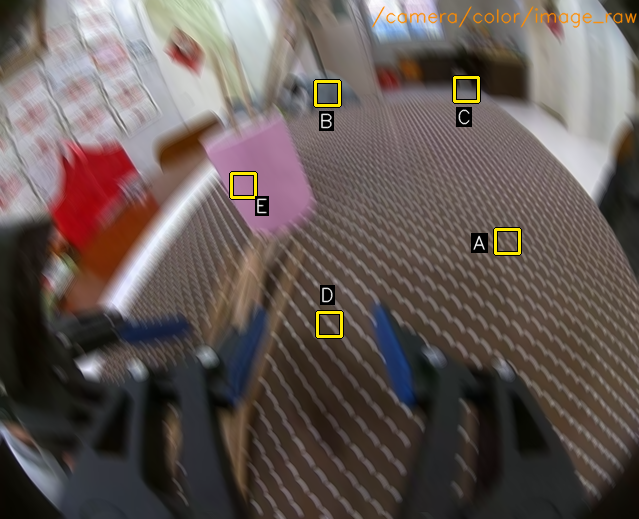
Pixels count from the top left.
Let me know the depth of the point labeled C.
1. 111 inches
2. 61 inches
1

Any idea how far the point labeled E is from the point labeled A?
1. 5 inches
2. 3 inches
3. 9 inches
3

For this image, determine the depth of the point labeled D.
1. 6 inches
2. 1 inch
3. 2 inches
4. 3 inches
1

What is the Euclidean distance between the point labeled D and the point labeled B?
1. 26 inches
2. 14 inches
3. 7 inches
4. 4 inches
1

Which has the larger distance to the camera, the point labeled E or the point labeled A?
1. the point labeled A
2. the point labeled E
2

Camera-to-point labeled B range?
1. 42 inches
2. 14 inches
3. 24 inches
3

